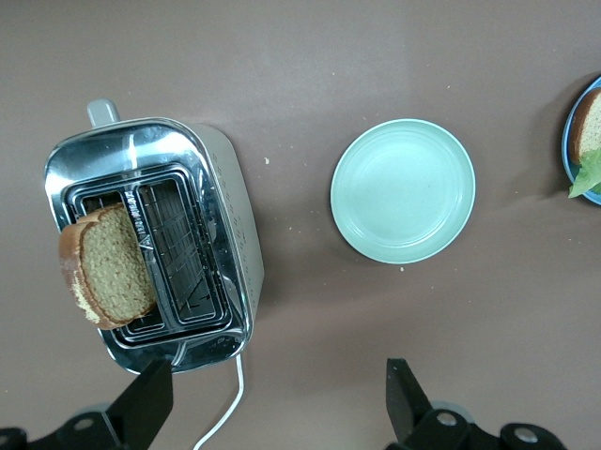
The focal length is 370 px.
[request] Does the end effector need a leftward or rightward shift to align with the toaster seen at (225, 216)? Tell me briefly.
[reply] Left, no doubt.
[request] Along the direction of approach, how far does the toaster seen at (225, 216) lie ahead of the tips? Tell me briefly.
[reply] 17.7 cm ahead.
